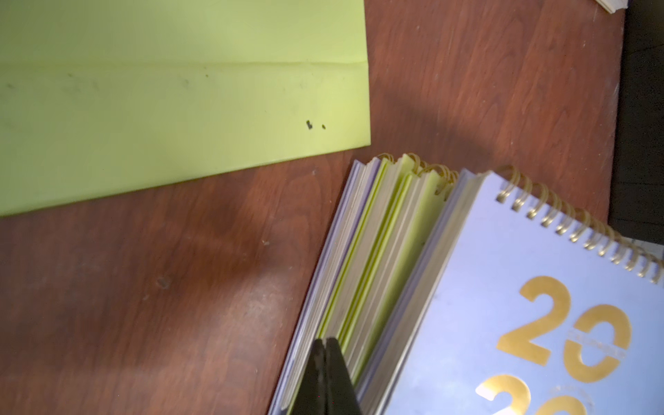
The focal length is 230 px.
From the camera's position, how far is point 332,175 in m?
0.13

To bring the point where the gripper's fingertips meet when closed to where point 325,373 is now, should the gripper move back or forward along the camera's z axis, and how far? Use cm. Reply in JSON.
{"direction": "back", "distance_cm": 2.2}

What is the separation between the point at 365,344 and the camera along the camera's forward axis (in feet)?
0.36

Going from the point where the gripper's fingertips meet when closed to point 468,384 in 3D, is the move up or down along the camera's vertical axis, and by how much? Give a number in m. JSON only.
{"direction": "down", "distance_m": 0.030}

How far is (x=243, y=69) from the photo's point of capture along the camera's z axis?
0.320 feet

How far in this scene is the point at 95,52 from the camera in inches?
3.03

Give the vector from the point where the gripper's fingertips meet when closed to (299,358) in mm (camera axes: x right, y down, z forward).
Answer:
(-16, 27, 35)

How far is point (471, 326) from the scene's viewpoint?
0.353 ft

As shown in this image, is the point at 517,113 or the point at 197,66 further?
the point at 517,113

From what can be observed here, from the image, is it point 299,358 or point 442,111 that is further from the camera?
point 442,111

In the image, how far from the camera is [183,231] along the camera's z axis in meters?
0.10

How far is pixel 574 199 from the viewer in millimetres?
315

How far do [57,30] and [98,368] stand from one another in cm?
11.4

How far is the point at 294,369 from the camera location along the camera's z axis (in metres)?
0.13

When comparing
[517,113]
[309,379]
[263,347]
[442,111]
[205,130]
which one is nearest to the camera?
[309,379]

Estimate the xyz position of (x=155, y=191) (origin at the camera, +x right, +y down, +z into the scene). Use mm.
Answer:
(-68, -7, 91)

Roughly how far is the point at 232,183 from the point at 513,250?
131 millimetres

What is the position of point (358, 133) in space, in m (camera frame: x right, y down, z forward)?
(0.017, -0.040, 0.130)

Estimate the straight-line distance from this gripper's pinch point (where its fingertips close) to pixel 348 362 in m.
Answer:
0.03

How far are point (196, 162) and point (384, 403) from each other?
0.409 ft

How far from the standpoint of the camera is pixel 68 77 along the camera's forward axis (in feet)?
0.25

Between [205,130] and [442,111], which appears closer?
[205,130]

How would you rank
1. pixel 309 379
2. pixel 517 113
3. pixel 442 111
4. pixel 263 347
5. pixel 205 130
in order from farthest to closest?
pixel 517 113 > pixel 442 111 > pixel 263 347 > pixel 205 130 > pixel 309 379

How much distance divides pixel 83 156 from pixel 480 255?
0.514ft

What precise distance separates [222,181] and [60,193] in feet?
0.17

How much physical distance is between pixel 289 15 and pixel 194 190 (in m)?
0.08

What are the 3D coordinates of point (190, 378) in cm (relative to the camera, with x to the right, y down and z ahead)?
(-6.5, 7.5, 11.0)
